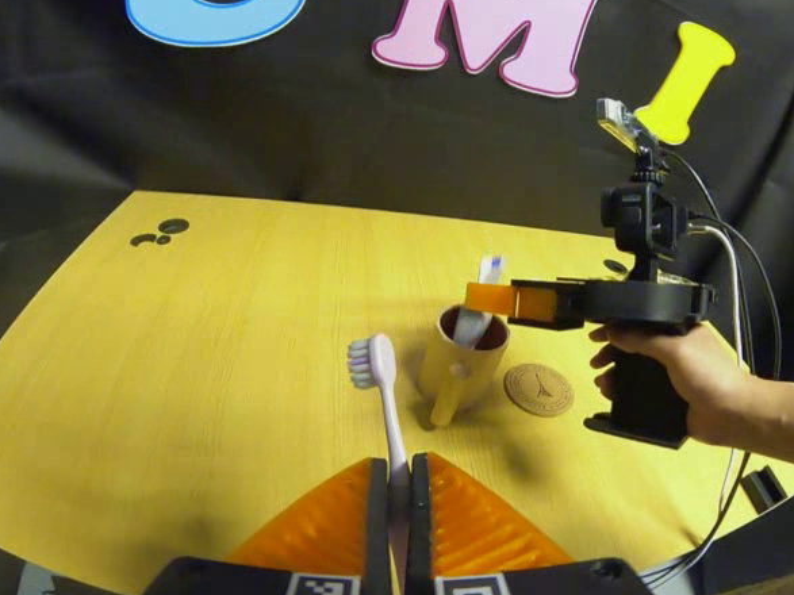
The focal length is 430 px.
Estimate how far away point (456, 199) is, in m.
0.764
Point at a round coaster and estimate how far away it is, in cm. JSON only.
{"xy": [534, 386], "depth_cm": 47.3}
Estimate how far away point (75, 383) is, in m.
0.341
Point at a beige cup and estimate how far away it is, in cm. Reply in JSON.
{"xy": [456, 372], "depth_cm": 36.7}
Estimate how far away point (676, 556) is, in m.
0.277
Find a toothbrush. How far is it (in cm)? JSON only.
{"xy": [372, 368], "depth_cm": 16.6}
